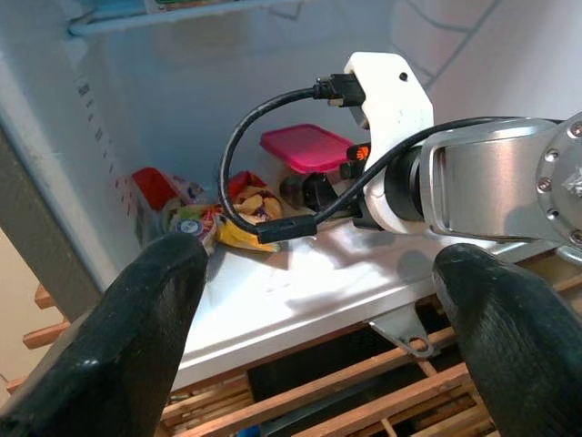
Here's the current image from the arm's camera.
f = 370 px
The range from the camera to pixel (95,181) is 195mm.
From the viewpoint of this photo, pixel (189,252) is 86mm away.
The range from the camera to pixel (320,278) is 268mm.
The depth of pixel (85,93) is 216mm.
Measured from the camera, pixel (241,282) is 271mm away.
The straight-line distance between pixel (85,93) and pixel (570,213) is 248mm.
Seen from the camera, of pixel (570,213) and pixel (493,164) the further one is pixel (493,164).
